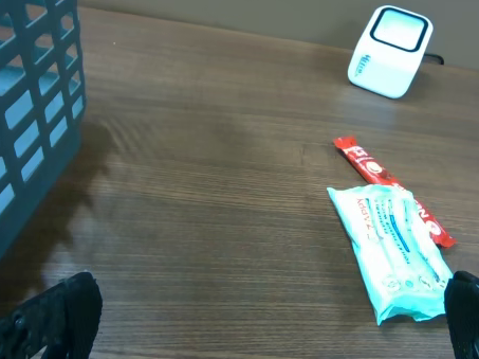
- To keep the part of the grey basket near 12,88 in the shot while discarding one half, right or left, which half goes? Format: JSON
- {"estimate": "right"}
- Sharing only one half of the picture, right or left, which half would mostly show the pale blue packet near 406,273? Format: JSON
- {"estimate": "right"}
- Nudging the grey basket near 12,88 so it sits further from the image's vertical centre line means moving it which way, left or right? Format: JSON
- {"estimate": "left"}
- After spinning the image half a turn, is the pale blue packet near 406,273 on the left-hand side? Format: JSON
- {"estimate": "yes"}
